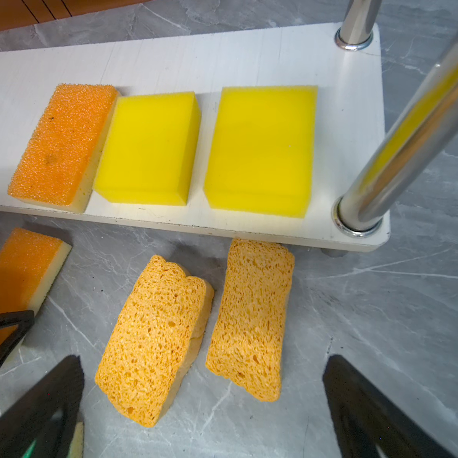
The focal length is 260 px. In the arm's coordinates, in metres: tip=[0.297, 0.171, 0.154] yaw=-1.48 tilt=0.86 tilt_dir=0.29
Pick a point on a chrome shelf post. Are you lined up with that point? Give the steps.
Chrome shelf post: at (424, 119)
Going straight down, the gripper lands at: (237, 347)
Gap right in the image ~ 0.082 m
Gap up in the image ~ 0.074 m
Image right, in the arm's axes = (cos(yaw), sin(yaw)) = (cos(-1.48), sin(-1.48)) = (0.091, -0.996)
Image up, in the arm's axes = (-sin(yaw), cos(yaw)) = (0.996, 0.091)
Move = gap right * image right + gap up * image up = 0.082 * (0.091, -0.996) + 0.074 * (0.996, 0.091) = (0.081, -0.075) m
Target = tip + move = (0.297, 0.171) + (0.081, -0.075) = (0.378, 0.096) m
Distance to move = sqrt(0.081**2 + (-0.075)**2) = 0.110 m
Lined up (within 0.02 m)? 0.110 >= 0.02, so no
